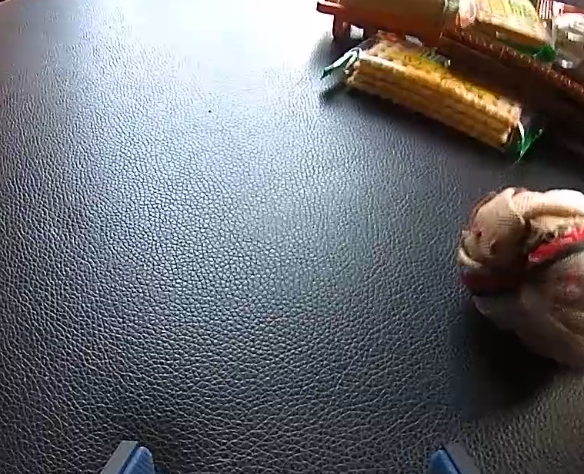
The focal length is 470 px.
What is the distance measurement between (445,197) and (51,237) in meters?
0.155

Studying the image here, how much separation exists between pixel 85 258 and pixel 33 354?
39 mm

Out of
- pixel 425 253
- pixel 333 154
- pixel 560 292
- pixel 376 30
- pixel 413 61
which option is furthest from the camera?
pixel 376 30

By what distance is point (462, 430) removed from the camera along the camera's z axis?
4.88 inches

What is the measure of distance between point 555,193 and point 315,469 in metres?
0.106

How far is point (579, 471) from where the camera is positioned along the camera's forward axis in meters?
0.116

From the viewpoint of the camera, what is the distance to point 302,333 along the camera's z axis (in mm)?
142

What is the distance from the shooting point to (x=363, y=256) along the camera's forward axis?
0.163 meters

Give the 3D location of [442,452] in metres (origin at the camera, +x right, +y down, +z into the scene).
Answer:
(0.038, 0.052, 0.104)

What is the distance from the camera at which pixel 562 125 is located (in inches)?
8.65

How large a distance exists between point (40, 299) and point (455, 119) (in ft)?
0.634

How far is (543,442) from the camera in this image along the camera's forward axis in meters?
0.122

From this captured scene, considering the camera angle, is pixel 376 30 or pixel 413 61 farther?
pixel 376 30

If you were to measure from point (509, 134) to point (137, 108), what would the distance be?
17.6 cm

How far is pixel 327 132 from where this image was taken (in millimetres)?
208

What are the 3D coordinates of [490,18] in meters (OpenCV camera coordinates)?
(0.107, -0.125, 0.225)

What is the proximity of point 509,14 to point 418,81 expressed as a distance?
0.091m

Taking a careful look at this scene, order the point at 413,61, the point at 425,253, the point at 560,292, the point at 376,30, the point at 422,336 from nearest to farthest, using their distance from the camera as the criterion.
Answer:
the point at 560,292 → the point at 422,336 → the point at 425,253 → the point at 413,61 → the point at 376,30

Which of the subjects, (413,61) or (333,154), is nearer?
(333,154)

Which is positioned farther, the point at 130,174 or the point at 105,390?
the point at 130,174

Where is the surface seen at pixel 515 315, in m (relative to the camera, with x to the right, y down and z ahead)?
(0.065, 0.021, 0.125)

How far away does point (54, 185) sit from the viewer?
0.180m

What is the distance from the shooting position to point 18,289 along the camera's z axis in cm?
14.6
